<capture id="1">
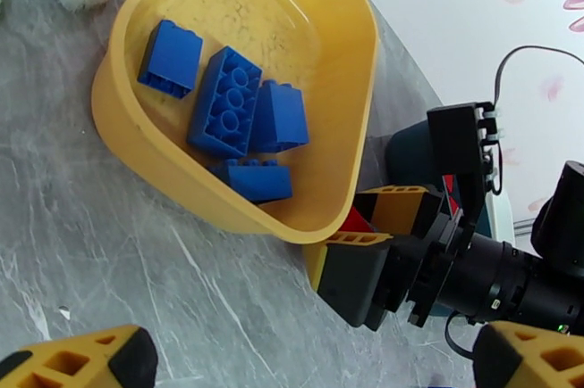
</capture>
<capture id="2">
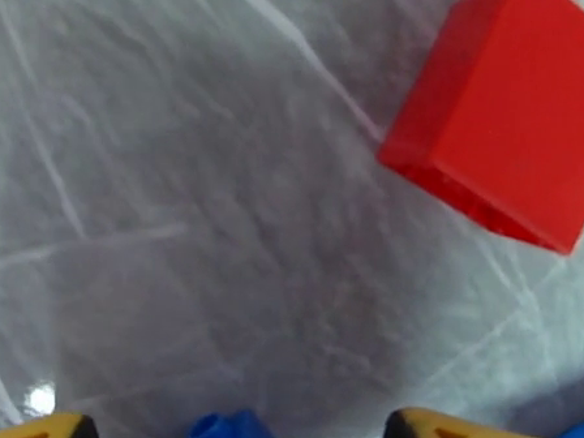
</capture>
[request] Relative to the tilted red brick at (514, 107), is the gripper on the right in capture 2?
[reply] Nope
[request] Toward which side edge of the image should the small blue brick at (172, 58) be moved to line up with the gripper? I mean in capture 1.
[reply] Right
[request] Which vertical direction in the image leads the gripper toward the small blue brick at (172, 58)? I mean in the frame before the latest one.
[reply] Up
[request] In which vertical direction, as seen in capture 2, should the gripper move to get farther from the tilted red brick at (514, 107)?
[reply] Down
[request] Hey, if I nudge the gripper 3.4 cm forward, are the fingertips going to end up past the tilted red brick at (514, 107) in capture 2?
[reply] Yep
